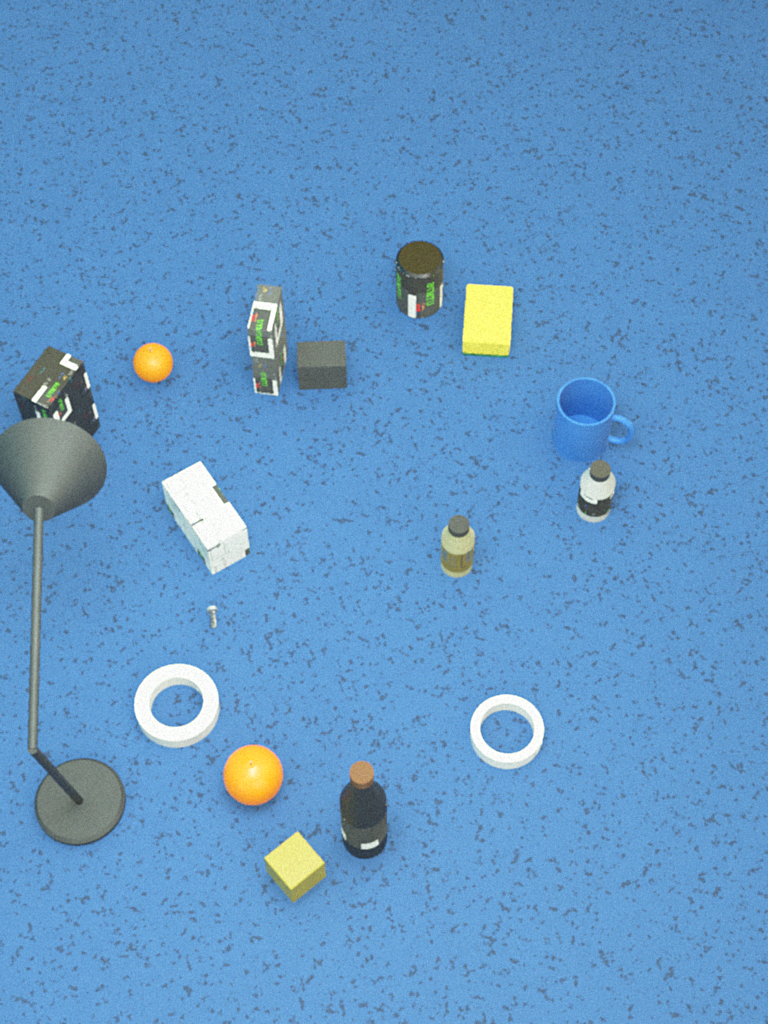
Q1. Tell me how far into the scene the bottle near [596, 492] sits, measured from the camera. Tell me briefly.
A1. About 8.2 feet.

Q2. How much distance lies between the mug near [586, 420] and the sponge near [487, 321], point to point? Tell me briefly.
A2. Roughly 0.7 feet in a straight line.

Q3. Judging from the image, how far is the spot at pixel [19, 199] from the bottle near [596, 492]? Answer in a sentence.
A3. That's roughly 3.6 feet.

